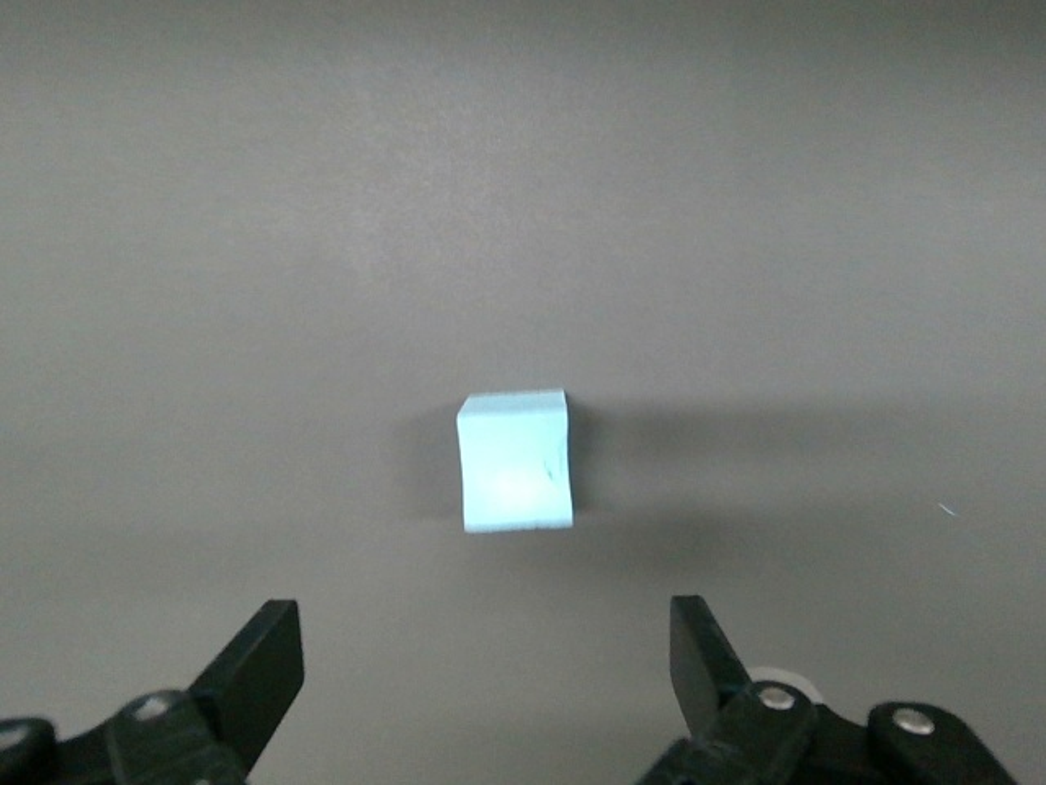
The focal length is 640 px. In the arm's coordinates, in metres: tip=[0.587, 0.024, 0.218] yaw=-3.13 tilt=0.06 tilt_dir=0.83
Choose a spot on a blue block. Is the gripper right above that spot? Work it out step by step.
Blue block: at (510, 432)
Spot straight below the gripper: (521, 478)
Offset right in the picture: about -0.005 m
Offset up in the picture: about 0.024 m
Picture right, in the arm's axes = (cos(yaw), sin(yaw)) = (cos(-3.13), sin(-3.13)) = (-1.000, -0.012)
Picture up, in the arm's axes = (-sin(yaw), cos(yaw)) = (0.012, -1.000)
Move = offset right * picture right + offset up * picture up = -0.005 * (-1.000, -0.012) + 0.024 * (0.012, -1.000) = (0.005, -0.024) m
New position = tip + move = (0.587, 0.024) + (0.005, -0.024) = (0.592, 0.000) m
Distance to move = sqrt(0.005^2 + (-0.024)^2) = 0.025 m
Lined up (within 0.02 m)? 0.025 >= 0.02, so no
